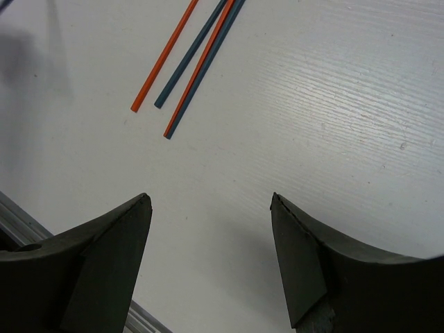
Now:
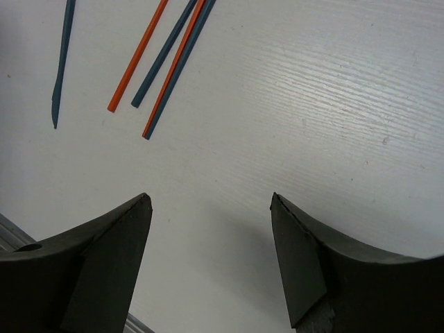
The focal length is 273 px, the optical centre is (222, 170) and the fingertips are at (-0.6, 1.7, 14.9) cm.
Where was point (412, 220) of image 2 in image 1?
[427, 224]
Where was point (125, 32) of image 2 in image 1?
[151, 36]
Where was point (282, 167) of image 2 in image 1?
[301, 169]
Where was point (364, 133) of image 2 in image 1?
[382, 138]
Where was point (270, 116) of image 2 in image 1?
[290, 119]
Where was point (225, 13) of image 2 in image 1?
[249, 21]
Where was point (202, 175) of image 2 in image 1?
[221, 174]
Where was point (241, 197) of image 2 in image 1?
[259, 197]
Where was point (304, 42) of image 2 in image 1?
[326, 50]
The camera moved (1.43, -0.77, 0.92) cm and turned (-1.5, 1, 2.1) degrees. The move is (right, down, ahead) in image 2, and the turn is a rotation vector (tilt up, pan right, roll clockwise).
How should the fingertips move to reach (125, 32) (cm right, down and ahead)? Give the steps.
Match in image 1: (151, 36)
Lens distortion: small
With the camera's turn undone = (151, 36) rotated by (1.5, -1, -2.1) degrees = (140, 29)
Parallax in x = 140 - 125 = 15 px
Pixels from centre = 140 - 222 = -82 px
Depth = (focal length · move right - pixels from centre · move ahead) / parallax = (273 · 1.43 - (-82) · 0.92) / 15 = (390.39 - (-75.44)) / 15 = 465.83 / 15 = 31.1 cm
Right of the camera ≈ -11.2 cm
Down from the camera ≈ -16.0 cm
From the fingertips = (right, down, depth) - fingertips = (-11.2, -16.0, 31.1) - (-0.6, 1.7, 14.9) = (-10.6, -17.7, 16.2) cm
Between the fingers? no
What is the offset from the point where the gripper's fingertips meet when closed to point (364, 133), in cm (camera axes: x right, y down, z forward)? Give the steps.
Match in image 1: (382, 138)
Lens distortion: small
With the camera's turn undone = (382, 138) rotated by (1.5, -1, -2.1) degrees = (375, 125)
Parallax in x = 375 - 364 = 11 px
Pixels from centre = 375 - 222 = 153 px
Depth = (focal length · move right - pixels from centre · move ahead) / parallax = (273 · 1.43 - 153 · 0.92) / 11 = (390.39 - 140.76) / 11 = 249.63 / 11 = 22.7 cm
Right of the camera ≈ 12.0 cm
Down from the camera ≈ -3.1 cm
From the fingertips = (right, down, depth) - fingertips = (12.0, -3.1, 22.7) - (-0.6, 1.7, 14.9) = (12.6, -4.8, 7.8) cm
Between the fingers? no
